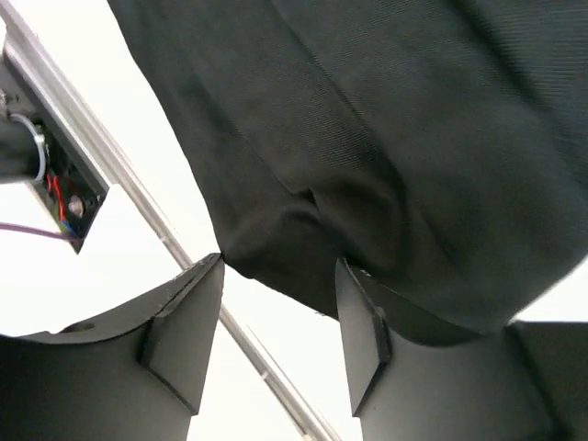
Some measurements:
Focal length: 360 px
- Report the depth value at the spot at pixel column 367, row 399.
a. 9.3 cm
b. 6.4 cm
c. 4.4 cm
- a
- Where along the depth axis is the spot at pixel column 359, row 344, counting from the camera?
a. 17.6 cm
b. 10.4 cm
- b
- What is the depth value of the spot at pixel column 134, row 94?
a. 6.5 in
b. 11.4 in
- b
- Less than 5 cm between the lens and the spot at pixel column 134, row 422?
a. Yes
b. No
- b
